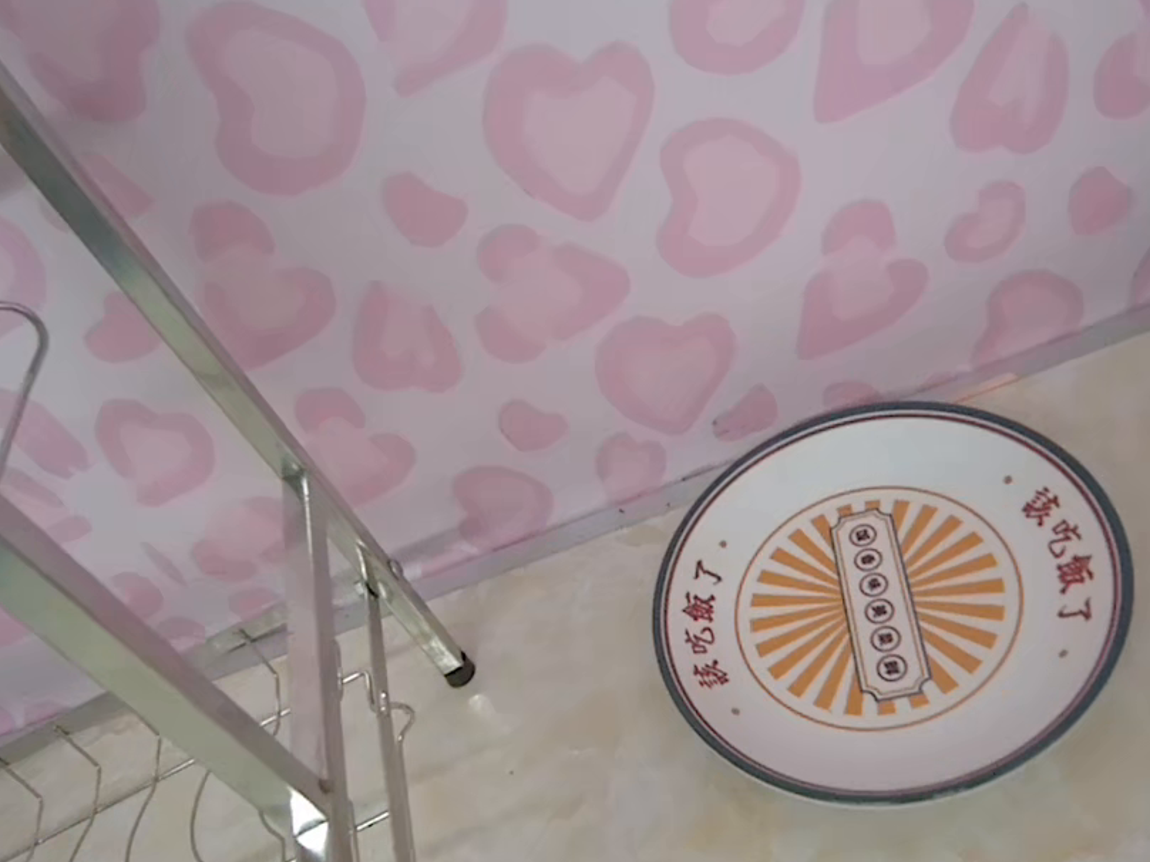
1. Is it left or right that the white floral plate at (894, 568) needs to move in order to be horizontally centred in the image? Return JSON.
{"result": "left"}
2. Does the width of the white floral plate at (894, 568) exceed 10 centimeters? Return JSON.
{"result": true}
